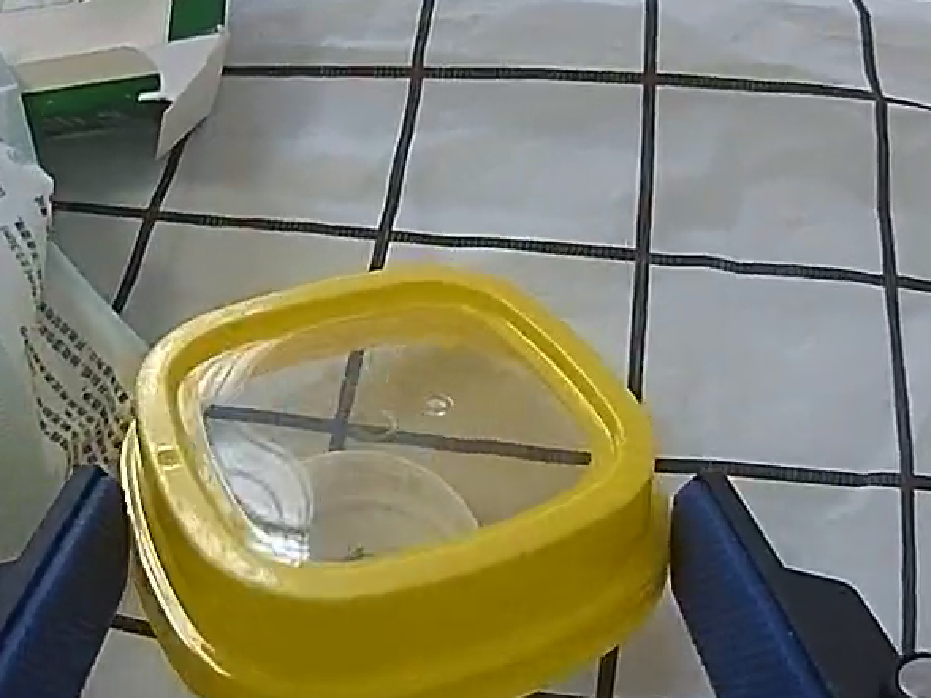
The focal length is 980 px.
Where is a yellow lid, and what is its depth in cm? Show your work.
Location: (395, 507)
Endpoints: (136, 551), (651, 455)
Size in the image = √((651 - 136)² + (551 - 455)²) = 524 px
Real size ≈ 6.3 cm
Distance from the camera = focal length · real size / size in the image = 980 · 6.3 / 524 = 11.8 cm
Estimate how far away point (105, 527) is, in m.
0.105
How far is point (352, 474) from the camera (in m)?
0.123
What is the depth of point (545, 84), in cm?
19.1
